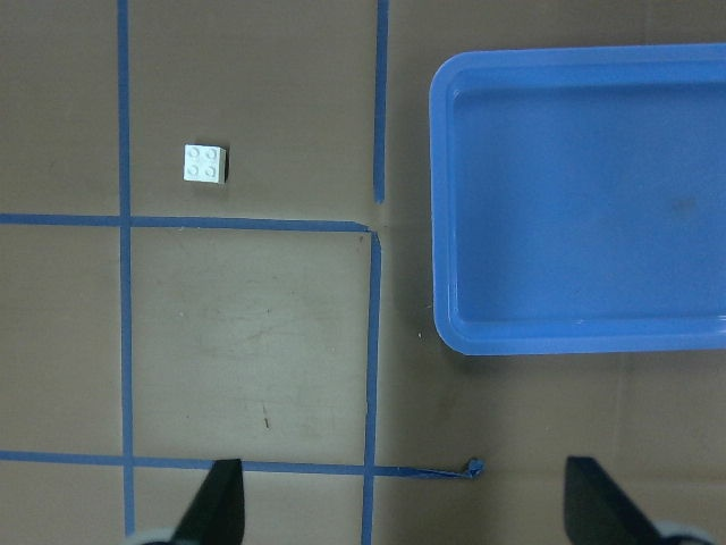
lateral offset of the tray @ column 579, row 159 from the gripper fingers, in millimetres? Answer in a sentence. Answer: The horizontal offset in the image from the tool tip to the tray @ column 579, row 159 is 181 mm to the right.
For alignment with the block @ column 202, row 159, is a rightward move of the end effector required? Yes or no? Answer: no
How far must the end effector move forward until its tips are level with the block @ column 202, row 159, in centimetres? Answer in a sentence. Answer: To be level with the block @ column 202, row 159, the gripper must still advance 33.3 cm.
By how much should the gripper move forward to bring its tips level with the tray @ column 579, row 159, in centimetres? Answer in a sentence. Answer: Only counting the approach direction, the tray @ column 579, row 159 is forward of the fingertip plane by 34.2 cm.
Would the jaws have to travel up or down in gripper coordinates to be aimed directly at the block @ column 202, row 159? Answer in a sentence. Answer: For pointing at the block @ column 202, row 159, the required vertical shift in the tool frame is up.
